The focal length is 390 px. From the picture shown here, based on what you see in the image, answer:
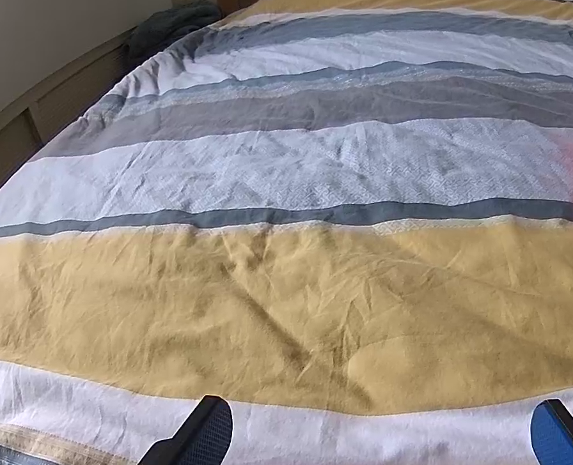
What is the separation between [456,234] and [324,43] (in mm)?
736

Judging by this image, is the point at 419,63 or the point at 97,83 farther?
the point at 97,83

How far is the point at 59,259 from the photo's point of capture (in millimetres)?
384

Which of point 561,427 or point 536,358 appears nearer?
point 561,427

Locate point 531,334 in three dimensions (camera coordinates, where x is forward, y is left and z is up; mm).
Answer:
(212, -156, -63)

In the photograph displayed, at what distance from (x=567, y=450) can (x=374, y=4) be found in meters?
1.473

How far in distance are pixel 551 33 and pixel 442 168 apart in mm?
952

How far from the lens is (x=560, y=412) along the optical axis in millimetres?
76

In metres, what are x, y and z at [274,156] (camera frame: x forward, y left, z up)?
(0.456, 0.016, 0.089)

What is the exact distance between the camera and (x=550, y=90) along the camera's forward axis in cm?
51.8

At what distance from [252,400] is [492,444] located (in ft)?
0.480

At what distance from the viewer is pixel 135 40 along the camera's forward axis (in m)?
1.679

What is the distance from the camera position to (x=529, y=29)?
0.893 metres

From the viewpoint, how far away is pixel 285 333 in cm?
26.5

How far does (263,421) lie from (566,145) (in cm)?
44.0

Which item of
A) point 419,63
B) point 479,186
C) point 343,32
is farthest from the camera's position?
point 343,32

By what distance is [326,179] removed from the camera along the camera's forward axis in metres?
0.395

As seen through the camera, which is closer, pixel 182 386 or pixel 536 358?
pixel 536 358

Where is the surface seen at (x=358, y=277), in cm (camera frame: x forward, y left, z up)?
(28.0, -5.2, -3.2)

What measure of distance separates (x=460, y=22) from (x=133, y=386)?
3.891 feet

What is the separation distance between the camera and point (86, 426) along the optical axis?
0.230m

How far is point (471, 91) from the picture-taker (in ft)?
1.698

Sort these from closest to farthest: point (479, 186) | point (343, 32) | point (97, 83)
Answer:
point (479, 186)
point (343, 32)
point (97, 83)
